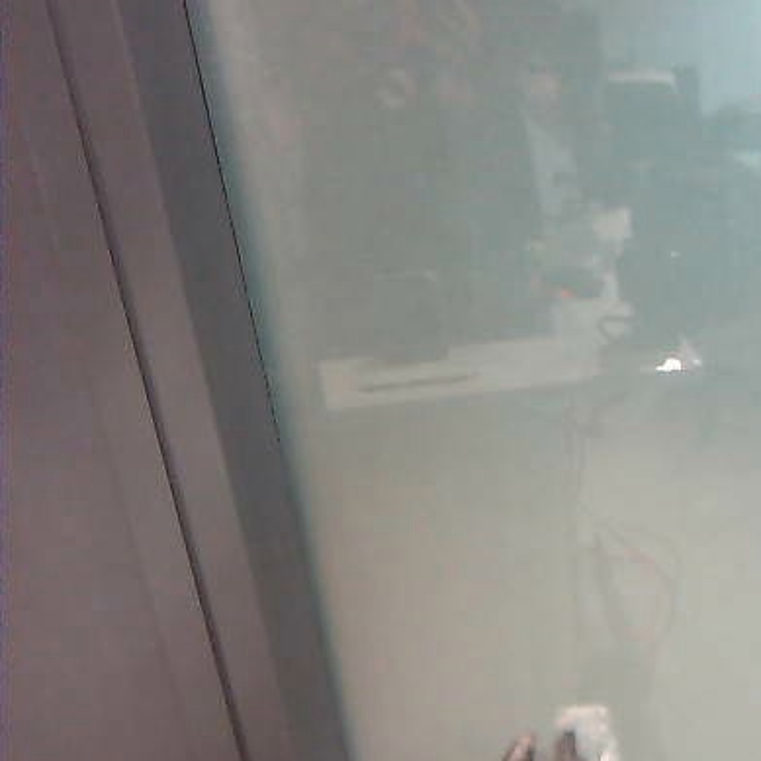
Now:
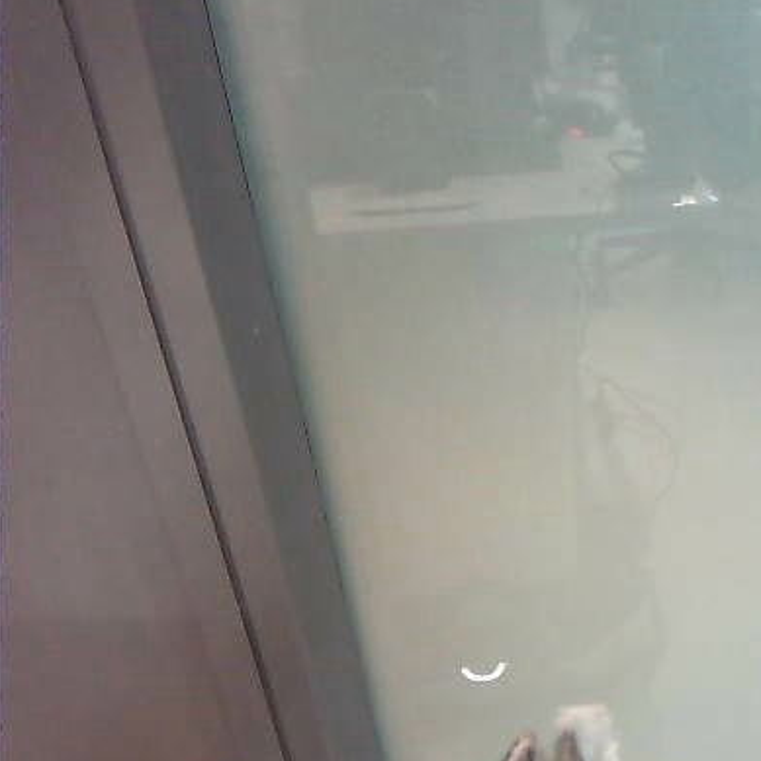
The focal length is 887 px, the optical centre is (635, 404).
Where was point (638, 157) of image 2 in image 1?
[626, 322]
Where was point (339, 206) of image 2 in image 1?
[347, 378]
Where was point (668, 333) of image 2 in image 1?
[658, 481]
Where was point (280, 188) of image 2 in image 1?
[292, 365]
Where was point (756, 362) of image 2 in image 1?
[743, 504]
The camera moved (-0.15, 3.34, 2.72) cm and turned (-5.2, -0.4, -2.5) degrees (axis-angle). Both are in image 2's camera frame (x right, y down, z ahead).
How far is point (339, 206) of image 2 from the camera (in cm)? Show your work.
In image 1: (347, 378)
Lens distortion: small
With the camera's turn undone = (347, 378) rotated by (5.2, 0.4, 2.5) degrees = (355, 285)
Shift in y = 285 - 206 = 79 px
Pixels from centre = 285 - 404 = -119 px
Depth = (focal length * move down - pixels from centre * move ahead) / shift = (887 * 3.34 - (-119) * 2.72) / 79 = (2962.58 - (-323.68)) / 79 = 3286.26 / 79 = 41.6 cm
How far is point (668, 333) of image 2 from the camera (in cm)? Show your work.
In image 1: (658, 481)
Lens distortion: small
With the camera's turn undone = (658, 481) rotated by (5.2, 0.4, 2.5) degrees = (662, 401)
Shift in y = 401 - 333 = 68 px
Pixels from centre = 401 - 404 = -3 px
Depth = (focal length * move down - pixels from centre * move ahead) / shift = (887 * 3.34 - (-3) * 2.72) / 68 = (2962.58 - (-8.16)) / 68 = 2970.74 / 68 = 43.7 cm
